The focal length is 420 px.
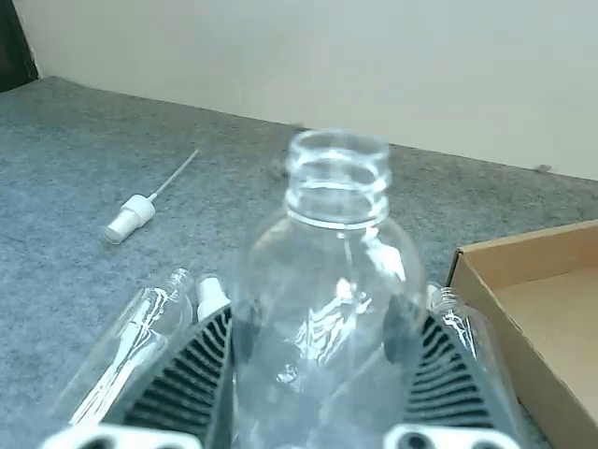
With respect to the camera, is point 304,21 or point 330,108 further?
point 330,108

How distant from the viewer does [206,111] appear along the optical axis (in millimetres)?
554

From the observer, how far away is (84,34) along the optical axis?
1.953 feet

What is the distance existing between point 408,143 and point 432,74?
3.04 inches

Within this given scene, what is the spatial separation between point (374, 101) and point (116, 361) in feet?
1.189

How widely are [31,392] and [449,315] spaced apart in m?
0.233

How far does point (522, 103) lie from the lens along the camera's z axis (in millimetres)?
396

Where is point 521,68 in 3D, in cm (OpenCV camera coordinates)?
(19.1, -14.1, 38.1)

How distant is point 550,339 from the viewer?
0.833 feet

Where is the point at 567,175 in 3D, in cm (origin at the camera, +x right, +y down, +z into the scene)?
(25.1, -4.8, 41.1)

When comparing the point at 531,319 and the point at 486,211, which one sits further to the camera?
the point at 486,211

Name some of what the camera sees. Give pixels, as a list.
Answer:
- upright open-necked bottle (328, 310)

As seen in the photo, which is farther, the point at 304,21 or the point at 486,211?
the point at 304,21

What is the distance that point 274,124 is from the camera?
1.694ft

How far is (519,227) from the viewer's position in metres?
0.347

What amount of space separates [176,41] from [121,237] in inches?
12.33

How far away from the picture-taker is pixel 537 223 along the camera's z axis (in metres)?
0.351

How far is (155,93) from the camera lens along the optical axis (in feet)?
1.944
